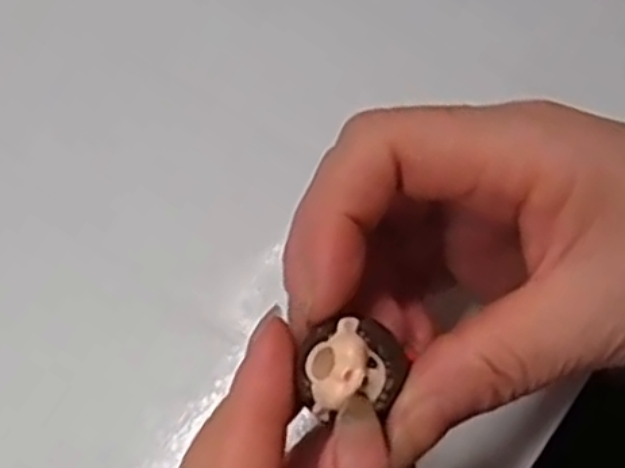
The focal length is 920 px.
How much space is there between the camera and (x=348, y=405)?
20.0 centimetres

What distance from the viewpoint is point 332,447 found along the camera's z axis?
0.649 feet

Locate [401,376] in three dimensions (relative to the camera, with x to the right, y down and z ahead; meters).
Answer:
(0.020, 0.032, 0.207)

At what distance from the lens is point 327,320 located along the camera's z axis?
0.681 ft

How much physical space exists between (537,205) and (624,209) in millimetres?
19

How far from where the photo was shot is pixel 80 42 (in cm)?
35.0

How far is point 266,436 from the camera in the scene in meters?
0.201

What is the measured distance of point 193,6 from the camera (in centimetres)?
35.4

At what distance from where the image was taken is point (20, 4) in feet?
1.135

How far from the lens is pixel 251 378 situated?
8.11 inches

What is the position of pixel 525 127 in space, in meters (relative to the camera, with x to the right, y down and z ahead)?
(0.049, -0.024, 0.212)

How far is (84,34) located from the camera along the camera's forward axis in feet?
1.150

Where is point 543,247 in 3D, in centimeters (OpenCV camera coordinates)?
(5.4, 0.3, 21.8)
